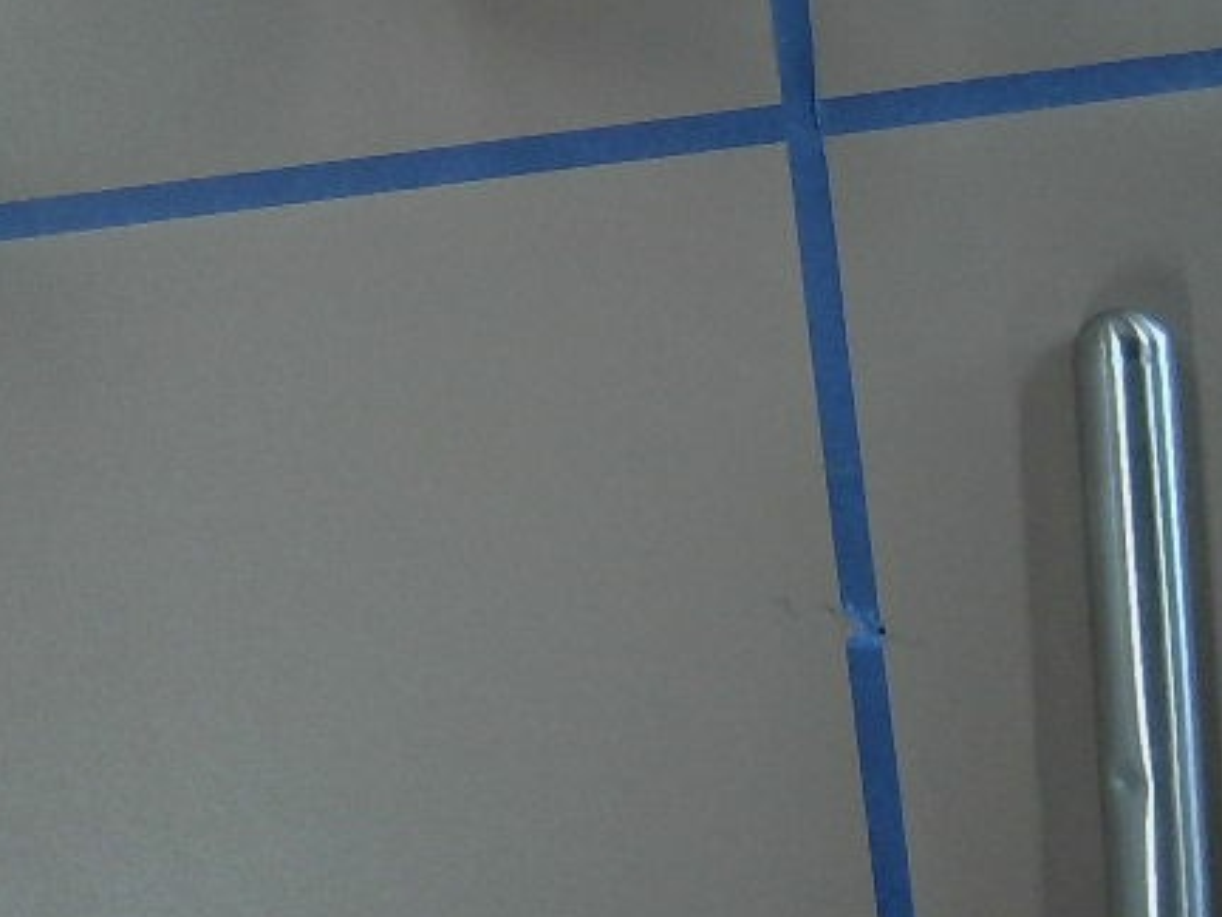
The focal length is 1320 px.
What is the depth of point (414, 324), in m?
0.35
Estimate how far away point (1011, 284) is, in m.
0.34
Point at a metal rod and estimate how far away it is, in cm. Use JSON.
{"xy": [1155, 810], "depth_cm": 33.6}
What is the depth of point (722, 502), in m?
0.35
